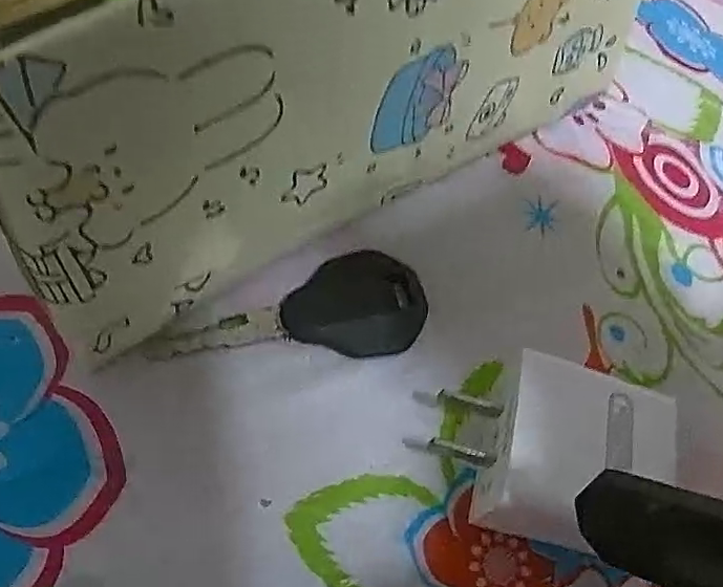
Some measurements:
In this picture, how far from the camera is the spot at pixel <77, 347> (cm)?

14.1 centimeters

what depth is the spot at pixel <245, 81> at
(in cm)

11.0 centimeters

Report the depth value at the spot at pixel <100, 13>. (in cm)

8.3 centimeters

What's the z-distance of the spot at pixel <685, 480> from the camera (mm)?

163 millimeters

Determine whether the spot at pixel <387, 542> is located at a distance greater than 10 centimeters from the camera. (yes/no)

Yes

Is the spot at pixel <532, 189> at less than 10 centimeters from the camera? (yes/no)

No

